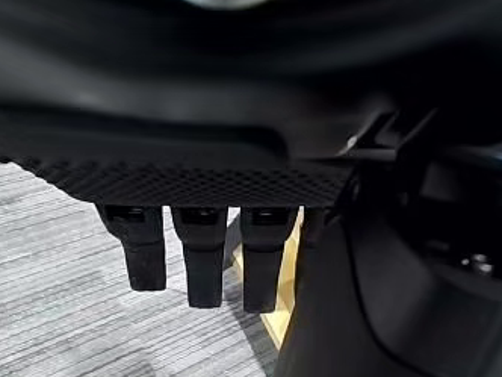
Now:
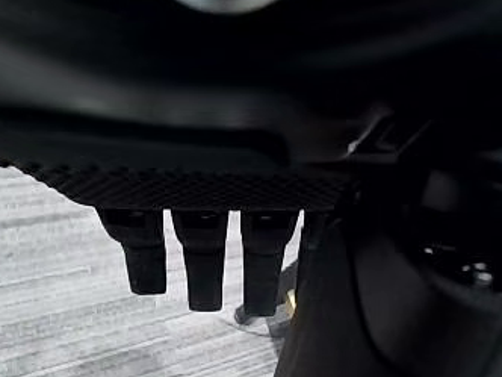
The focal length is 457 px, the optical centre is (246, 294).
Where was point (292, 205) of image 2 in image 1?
on the gripper
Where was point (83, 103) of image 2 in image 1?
on the gripper
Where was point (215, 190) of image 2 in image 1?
on the gripper
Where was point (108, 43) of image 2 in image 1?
on the gripper
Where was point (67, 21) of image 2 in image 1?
on the gripper
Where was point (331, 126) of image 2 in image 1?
on the gripper
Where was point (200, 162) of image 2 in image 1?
on the gripper
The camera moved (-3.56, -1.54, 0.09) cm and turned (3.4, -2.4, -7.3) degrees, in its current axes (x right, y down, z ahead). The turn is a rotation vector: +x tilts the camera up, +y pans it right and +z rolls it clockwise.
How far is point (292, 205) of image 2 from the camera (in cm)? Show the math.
Same point in image 1: it moves with the camera, so can't triangulate
Estimated depth: about 8.7 cm
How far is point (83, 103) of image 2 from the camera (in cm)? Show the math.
Same point in image 1: it moves with the camera, so can't triangulate
Estimated depth: about 5.3 cm
